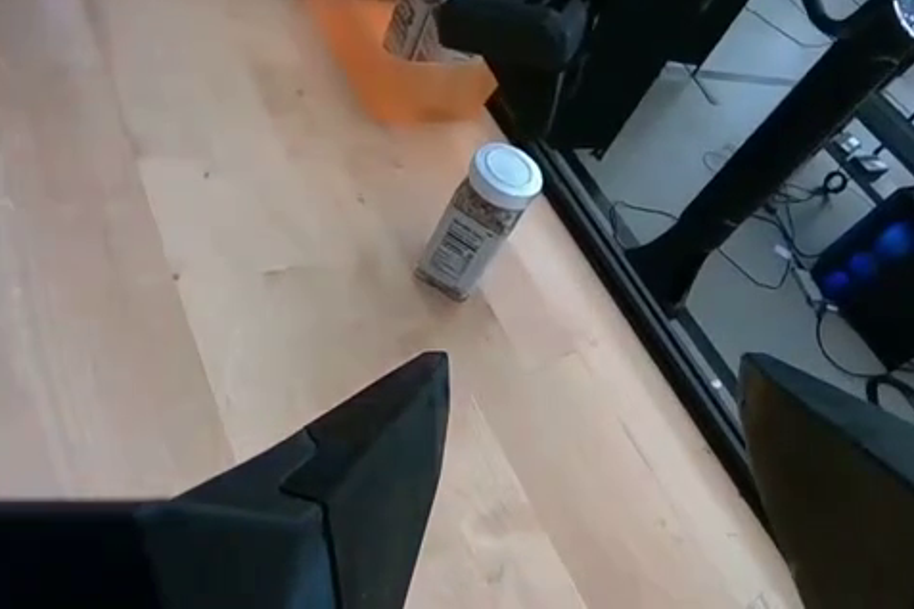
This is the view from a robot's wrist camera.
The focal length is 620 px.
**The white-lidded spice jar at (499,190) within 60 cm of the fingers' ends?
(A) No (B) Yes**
B

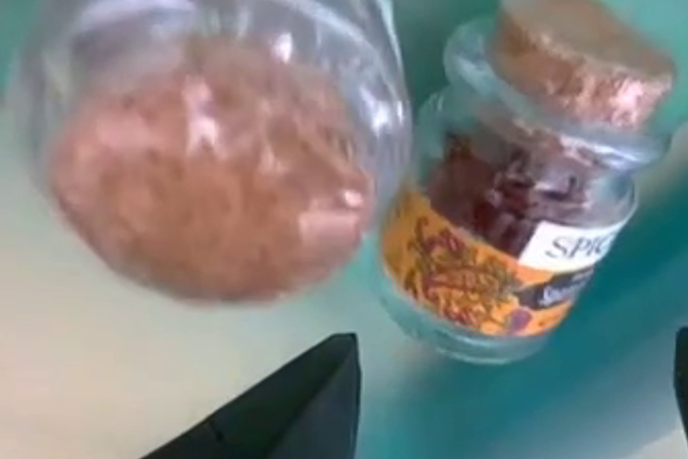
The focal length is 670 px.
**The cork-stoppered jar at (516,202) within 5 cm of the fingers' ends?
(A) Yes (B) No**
A

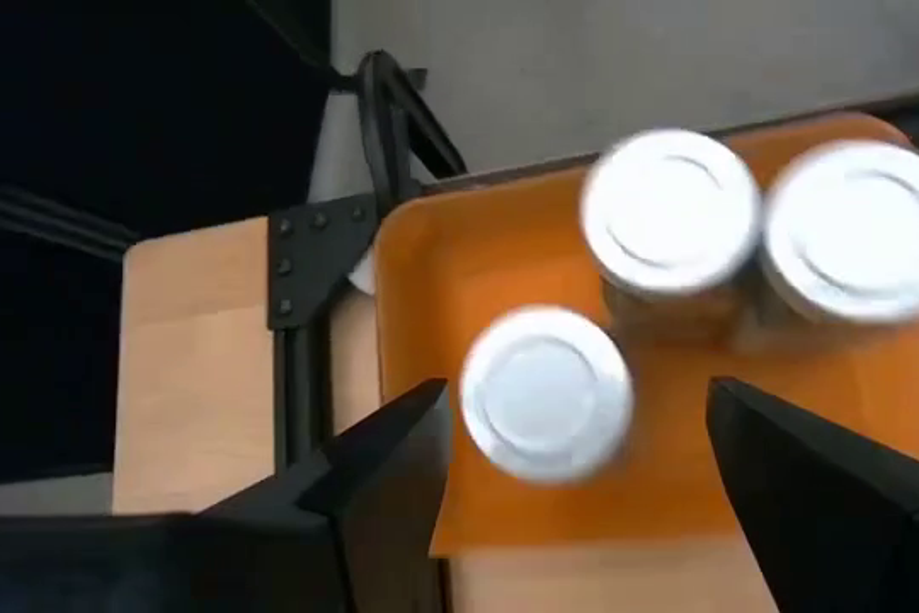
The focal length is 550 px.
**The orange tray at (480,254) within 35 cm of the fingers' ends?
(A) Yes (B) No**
A

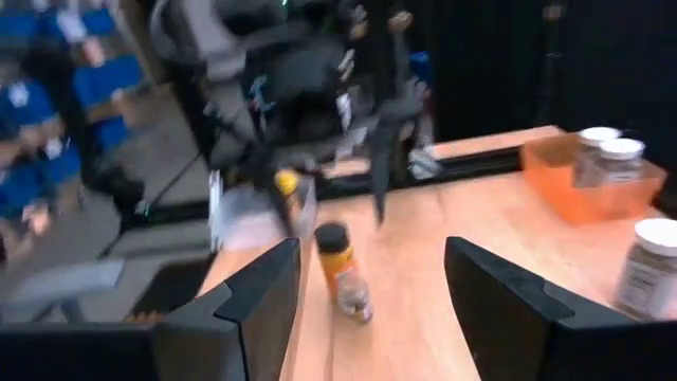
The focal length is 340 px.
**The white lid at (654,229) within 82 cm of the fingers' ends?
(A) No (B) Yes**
B

